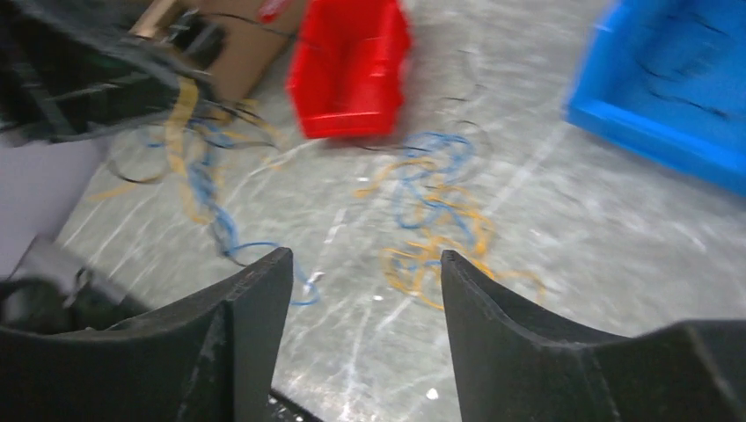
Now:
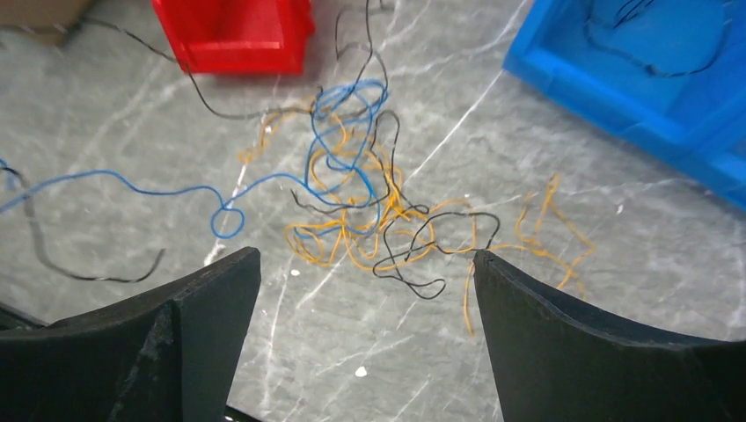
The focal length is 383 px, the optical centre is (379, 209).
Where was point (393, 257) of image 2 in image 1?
hidden
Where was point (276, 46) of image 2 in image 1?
[373, 114]
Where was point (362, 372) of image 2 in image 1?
[434, 394]
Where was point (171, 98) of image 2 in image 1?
[293, 158]
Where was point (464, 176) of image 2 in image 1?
[533, 215]
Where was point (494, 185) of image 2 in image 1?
[562, 222]
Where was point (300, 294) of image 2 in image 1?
[381, 316]
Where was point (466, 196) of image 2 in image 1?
[535, 233]
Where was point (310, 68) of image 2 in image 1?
[399, 130]
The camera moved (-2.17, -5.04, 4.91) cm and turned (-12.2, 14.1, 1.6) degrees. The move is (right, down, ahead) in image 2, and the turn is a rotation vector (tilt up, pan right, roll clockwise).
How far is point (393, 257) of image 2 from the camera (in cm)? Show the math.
In image 1: hidden, so can't triangulate
Estimated depth ≈ 34.3 cm
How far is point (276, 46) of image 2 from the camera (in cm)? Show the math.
In image 1: (373, 114)
Lens distortion: small
Without the rotation = (373, 114) rotated by (12.2, -14.1, -1.6) degrees = (267, 17)
Parallax in y = 17 - 46 = -29 px
Pixels from centre = 17 - 209 = -192 px
Depth = (focal length · move down - pixels from centre · move ahead) / parallax = (383 · (-5.04) - (-192) · 4.91) / (-29) = (-1930.32 - (-942.72)) / (-29) = -987.6 / (-29) = 34.1 cm
